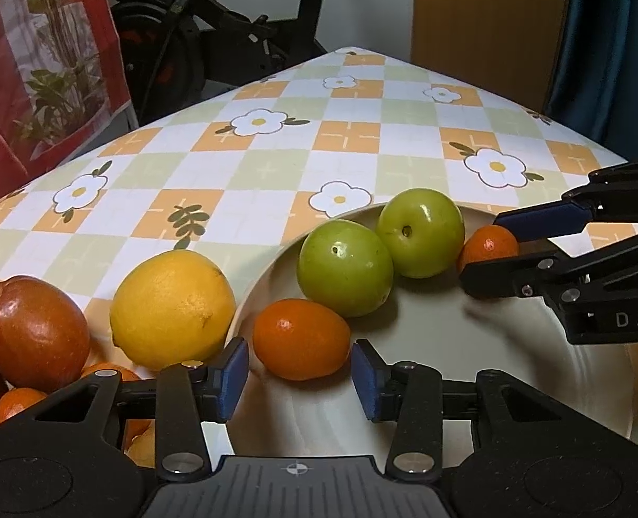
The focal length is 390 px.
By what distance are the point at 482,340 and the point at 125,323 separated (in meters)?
0.17

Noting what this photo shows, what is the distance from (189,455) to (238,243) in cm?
19.7

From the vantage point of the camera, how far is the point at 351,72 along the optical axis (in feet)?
1.46

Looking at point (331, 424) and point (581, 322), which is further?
point (331, 424)

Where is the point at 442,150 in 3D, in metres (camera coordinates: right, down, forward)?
(0.106, -0.092, 0.316)

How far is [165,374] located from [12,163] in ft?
3.15

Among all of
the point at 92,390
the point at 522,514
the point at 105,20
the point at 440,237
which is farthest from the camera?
the point at 105,20

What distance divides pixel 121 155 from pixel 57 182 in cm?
7.1

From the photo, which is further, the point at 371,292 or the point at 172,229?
the point at 172,229

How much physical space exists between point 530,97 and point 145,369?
866mm

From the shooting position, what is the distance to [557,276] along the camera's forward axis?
0.13 m

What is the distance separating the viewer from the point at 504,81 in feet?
2.30

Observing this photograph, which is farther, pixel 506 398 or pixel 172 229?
pixel 172 229

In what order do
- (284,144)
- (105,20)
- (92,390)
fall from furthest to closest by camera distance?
(105,20) > (284,144) > (92,390)

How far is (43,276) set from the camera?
0.23 m

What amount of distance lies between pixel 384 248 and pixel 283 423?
0.310ft

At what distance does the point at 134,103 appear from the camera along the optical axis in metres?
1.21

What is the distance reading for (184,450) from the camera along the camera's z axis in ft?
0.20

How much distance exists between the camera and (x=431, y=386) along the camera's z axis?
0.307 feet

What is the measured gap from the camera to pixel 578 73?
622 mm

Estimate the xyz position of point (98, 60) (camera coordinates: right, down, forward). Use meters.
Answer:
(-0.644, -0.592, 0.919)

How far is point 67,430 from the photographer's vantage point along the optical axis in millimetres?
60

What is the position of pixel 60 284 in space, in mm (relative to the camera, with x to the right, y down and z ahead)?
(-179, 19, 229)
